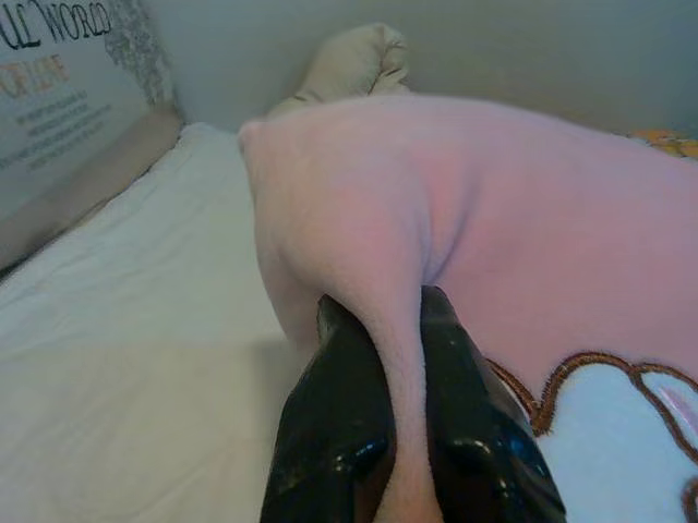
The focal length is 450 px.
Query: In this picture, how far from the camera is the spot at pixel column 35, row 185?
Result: 63.6 centimetres.
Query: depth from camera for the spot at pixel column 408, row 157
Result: Approximately 12.0 centimetres.
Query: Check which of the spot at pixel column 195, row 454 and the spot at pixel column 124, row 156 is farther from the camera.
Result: The spot at pixel column 124, row 156 is the more distant one.
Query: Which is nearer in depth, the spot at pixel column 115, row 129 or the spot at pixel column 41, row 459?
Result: It looks like the spot at pixel column 41, row 459 is nearer.
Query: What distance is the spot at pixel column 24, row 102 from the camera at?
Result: It's 63.6 centimetres away.
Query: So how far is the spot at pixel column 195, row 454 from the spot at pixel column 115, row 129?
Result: The distance is about 76.3 centimetres.
